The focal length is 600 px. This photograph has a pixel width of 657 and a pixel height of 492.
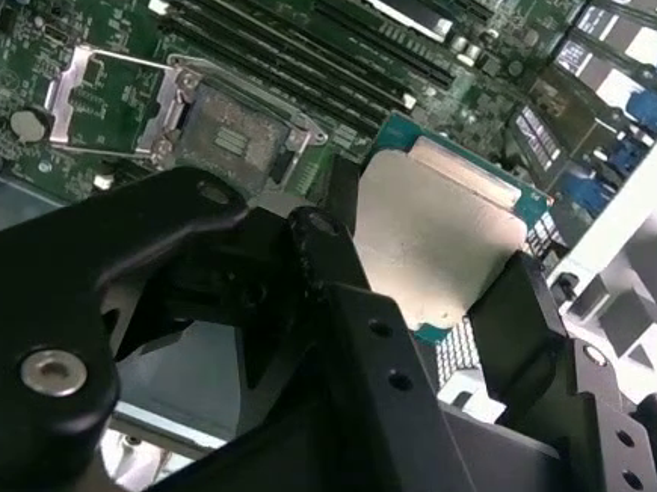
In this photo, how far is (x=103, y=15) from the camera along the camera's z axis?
0.356 metres

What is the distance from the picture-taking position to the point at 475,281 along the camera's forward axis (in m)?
0.148

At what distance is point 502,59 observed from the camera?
342 mm

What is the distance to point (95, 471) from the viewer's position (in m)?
0.065

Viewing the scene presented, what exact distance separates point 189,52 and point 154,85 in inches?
1.20

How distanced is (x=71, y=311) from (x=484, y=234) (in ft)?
0.318

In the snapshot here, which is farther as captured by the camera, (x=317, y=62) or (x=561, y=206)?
(x=317, y=62)

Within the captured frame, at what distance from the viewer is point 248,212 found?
11.5 cm

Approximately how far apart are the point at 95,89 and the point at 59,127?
0.160ft

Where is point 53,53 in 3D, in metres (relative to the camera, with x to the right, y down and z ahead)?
(-0.160, -0.113, 0.368)

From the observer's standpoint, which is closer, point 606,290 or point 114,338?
point 114,338

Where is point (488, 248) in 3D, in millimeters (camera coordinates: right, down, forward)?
(39, 1, 143)

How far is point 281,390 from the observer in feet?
0.309

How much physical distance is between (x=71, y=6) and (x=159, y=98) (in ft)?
0.225

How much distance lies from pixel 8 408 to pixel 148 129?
33.2cm

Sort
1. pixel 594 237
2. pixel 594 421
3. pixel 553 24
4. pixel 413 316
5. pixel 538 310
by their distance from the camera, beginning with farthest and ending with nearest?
pixel 553 24
pixel 594 237
pixel 413 316
pixel 538 310
pixel 594 421

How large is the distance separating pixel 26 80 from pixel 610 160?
0.335 metres

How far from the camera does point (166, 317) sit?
0.337 feet

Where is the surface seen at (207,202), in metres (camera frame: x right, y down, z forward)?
(-0.020, -0.007, 0.104)

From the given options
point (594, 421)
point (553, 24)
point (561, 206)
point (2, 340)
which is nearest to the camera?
point (2, 340)

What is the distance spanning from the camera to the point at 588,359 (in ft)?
0.362

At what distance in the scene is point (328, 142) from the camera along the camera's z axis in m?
0.376
